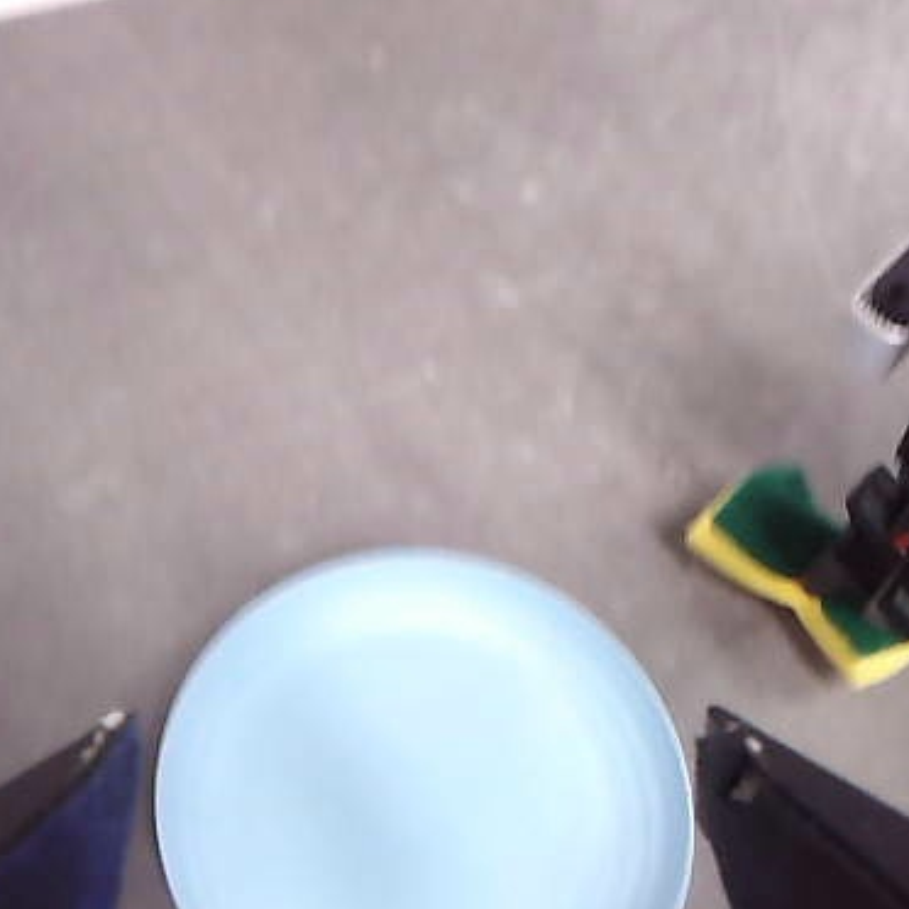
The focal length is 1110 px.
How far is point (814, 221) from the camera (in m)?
0.685
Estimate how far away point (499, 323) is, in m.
0.603
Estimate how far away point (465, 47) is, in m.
0.747
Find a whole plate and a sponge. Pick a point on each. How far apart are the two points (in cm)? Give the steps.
Whole plate: pixel (426, 812), depth ≈ 43.4 cm
Sponge: pixel (788, 548), depth ≈ 49.6 cm
Gap across the image ≈ 19.1 cm
Depth gap = 49.6 - 43.4 = 6.2 cm
Straight-line distance = √(gap across the image² + depth gap²) = √(19.1² + 6.2²) = 20.1 cm
